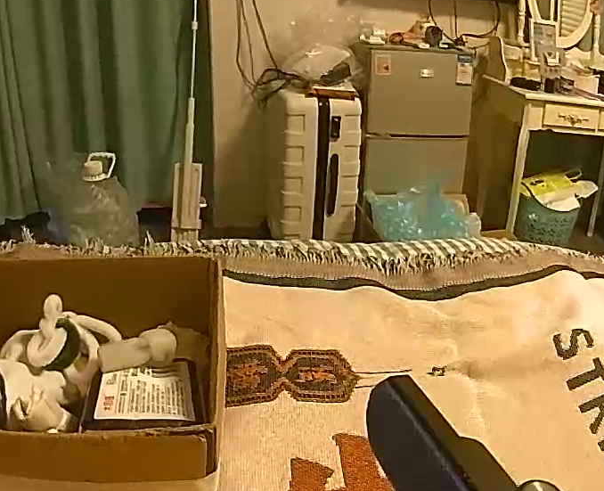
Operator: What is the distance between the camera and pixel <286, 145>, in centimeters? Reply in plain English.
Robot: From the viewpoint of this photo, pixel <286, 145> is 181.4 centimeters away.
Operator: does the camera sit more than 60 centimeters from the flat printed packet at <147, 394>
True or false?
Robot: false
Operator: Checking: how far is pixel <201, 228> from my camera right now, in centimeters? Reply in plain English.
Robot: Pixel <201, 228> appears at a camera distance of 225.5 centimeters.
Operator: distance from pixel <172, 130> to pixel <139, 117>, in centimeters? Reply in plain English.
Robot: Pixel <139, 117> lies at a distance from pixel <172, 130> of about 14.8 centimeters.
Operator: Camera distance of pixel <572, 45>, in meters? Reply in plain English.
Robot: Pixel <572, 45> is at a depth of 2.063 meters.
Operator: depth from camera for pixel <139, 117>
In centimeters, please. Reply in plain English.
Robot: The estimated depth of pixel <139, 117> from the camera is 214.4 centimeters.
